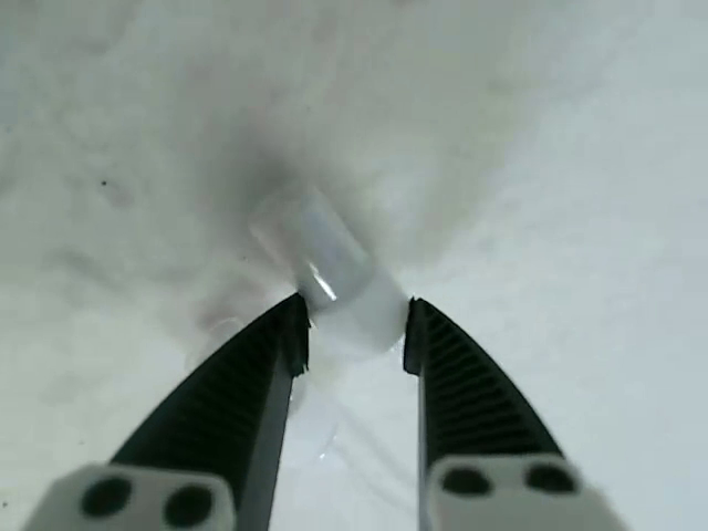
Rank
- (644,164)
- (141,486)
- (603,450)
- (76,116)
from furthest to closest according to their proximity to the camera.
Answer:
(603,450), (644,164), (76,116), (141,486)

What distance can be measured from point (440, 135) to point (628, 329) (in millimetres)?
107

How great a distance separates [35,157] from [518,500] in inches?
4.52

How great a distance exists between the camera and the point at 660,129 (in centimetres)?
14.9

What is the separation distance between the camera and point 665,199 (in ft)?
0.532

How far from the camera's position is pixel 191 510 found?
7.3cm

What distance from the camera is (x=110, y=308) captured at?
13.0cm

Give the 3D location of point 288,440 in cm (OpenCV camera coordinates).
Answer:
(-2.0, 6.0, 16.6)

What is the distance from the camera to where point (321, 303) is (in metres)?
0.134

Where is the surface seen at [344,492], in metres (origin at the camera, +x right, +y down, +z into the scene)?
(-0.001, 0.086, 0.184)

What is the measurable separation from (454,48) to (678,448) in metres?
0.211

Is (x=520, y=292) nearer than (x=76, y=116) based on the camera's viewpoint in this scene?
No

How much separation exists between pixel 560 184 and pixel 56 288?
0.456ft

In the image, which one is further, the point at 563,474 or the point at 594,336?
the point at 594,336

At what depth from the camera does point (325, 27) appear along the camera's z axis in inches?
4.48

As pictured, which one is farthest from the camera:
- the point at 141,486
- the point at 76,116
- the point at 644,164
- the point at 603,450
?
the point at 603,450

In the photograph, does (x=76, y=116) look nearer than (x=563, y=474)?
No

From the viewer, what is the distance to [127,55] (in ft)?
0.346

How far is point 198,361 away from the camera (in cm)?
14.4

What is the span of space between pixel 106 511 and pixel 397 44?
10.9 centimetres

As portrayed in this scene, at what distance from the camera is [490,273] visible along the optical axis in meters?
0.154

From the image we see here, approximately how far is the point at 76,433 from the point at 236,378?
73mm

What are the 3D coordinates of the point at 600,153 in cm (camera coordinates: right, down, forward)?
(7.4, -3.1, 14.8)
